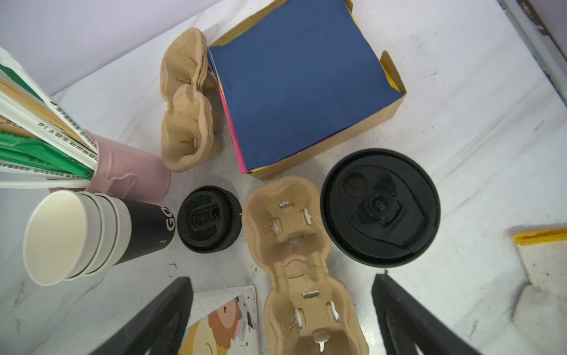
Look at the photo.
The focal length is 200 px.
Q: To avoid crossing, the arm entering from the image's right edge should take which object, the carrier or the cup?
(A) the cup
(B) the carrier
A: A
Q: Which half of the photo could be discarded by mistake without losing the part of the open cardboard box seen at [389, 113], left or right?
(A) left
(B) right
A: A
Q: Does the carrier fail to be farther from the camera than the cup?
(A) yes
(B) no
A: B
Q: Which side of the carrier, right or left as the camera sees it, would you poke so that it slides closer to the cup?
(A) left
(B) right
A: A
